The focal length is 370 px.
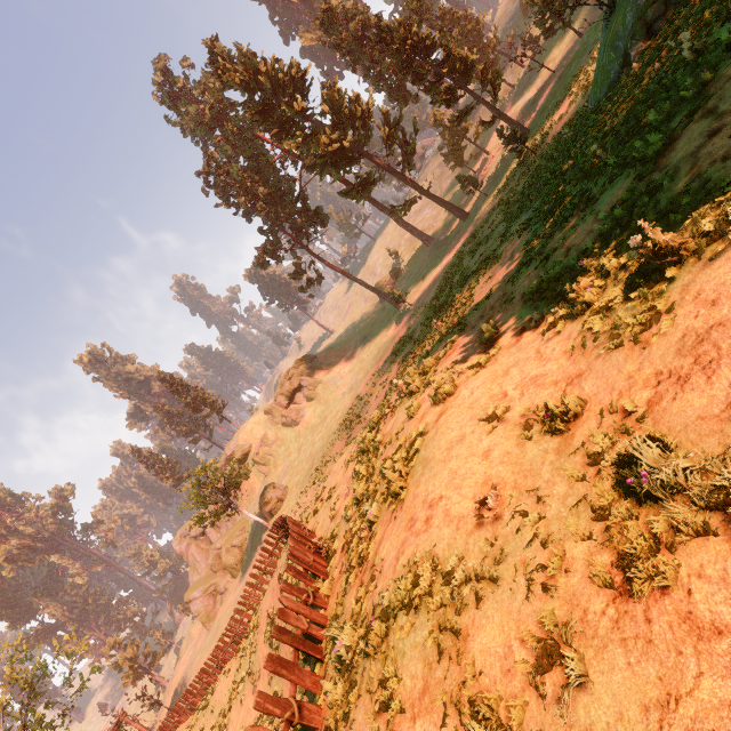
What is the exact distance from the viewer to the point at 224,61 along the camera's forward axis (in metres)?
38.0

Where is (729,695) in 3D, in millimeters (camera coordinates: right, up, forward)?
(2515, -2279, 2527)

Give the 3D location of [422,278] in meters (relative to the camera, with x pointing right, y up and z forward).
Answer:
(6.91, 10.68, 44.69)

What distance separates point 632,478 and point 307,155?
4348 cm

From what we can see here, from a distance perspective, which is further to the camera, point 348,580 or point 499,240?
point 499,240

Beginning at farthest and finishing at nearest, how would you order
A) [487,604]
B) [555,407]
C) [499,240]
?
[499,240], [555,407], [487,604]

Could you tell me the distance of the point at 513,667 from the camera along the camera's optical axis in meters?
3.75

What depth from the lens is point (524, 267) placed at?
12953 mm

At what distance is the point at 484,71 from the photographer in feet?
101

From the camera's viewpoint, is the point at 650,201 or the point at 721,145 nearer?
the point at 721,145

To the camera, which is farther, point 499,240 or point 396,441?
point 499,240

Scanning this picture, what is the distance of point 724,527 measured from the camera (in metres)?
3.11

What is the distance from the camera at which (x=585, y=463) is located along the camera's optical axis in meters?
4.75

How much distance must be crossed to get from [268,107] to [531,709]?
4866 centimetres

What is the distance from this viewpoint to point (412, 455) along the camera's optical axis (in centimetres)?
809

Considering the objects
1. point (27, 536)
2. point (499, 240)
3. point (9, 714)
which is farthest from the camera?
point (27, 536)

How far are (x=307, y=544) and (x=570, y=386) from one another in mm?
9214

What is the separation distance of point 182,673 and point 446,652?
65.8 meters

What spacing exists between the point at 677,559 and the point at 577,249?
8592mm

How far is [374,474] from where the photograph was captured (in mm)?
10562

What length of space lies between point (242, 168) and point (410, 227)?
75.3 ft

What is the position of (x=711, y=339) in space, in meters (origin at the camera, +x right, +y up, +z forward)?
(4.03, 0.30, 4.27)

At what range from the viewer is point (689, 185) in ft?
21.7
